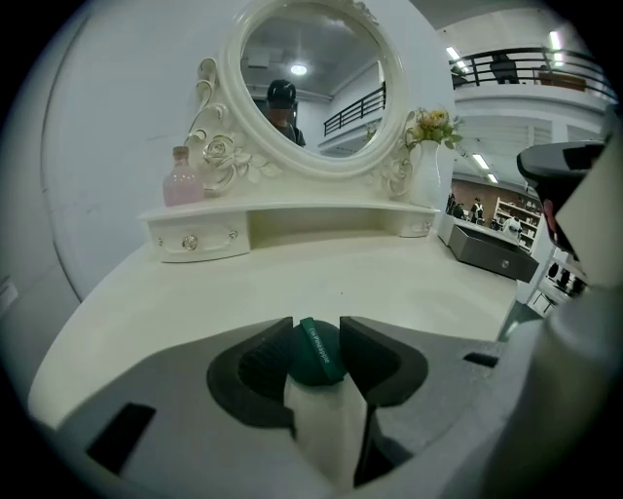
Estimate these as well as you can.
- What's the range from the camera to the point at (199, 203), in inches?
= 8.3
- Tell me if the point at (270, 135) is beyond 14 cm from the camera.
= Yes.
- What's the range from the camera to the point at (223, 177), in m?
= 0.263
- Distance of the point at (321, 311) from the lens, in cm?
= 14.9
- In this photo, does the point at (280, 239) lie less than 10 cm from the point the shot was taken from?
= No.
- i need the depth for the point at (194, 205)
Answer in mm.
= 195
